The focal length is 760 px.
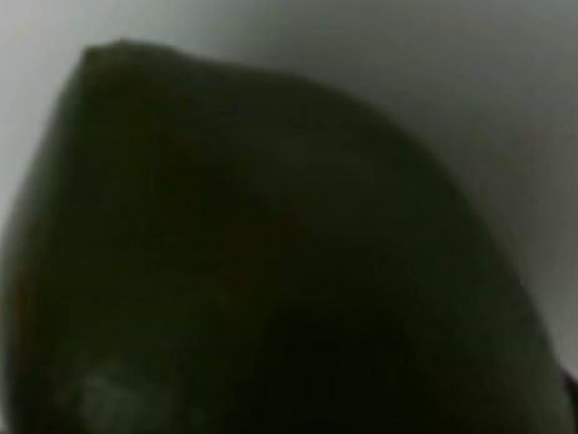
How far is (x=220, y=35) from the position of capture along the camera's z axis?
10.8 centimetres

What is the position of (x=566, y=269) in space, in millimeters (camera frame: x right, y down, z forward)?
(46, 9, 129)

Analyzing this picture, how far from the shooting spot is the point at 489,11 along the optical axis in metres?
0.103

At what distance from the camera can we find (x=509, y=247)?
0.126 metres

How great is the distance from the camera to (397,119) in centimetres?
11.4

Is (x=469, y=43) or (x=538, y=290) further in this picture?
(x=538, y=290)

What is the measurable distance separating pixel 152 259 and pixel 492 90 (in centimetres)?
6.3

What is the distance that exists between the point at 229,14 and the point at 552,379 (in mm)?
63

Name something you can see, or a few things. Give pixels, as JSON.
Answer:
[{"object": "lime", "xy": [280, 299]}]

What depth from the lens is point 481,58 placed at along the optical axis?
0.353ft

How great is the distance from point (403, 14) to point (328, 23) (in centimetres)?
1.0

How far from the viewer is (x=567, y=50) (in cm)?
10.6

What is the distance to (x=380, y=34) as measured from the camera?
107mm

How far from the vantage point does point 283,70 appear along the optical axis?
0.111 metres

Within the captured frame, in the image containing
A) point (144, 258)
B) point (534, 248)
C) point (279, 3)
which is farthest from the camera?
point (534, 248)

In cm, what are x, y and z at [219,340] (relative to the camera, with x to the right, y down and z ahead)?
(-0.6, 1.1, 6.8)

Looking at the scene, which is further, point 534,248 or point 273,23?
point 534,248
